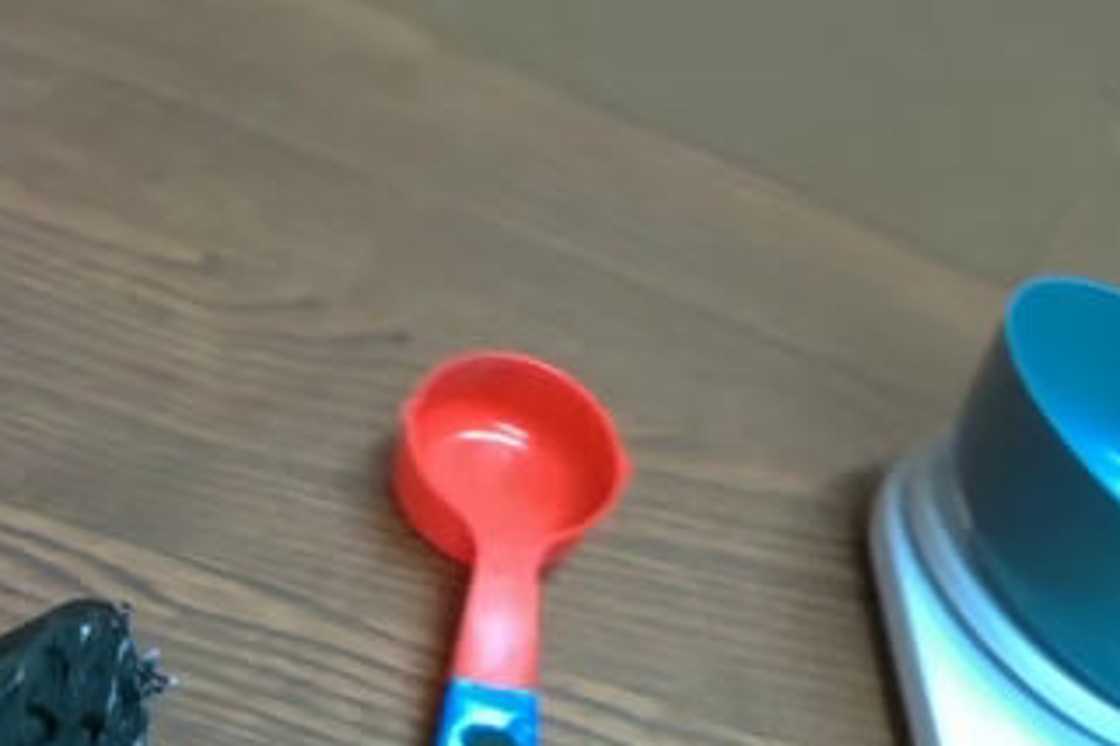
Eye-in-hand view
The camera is 9 inches above the table.
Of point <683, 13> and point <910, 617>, point <683, 13> is higher.
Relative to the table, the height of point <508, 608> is 1 inch.
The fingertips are 7 inches off the table.
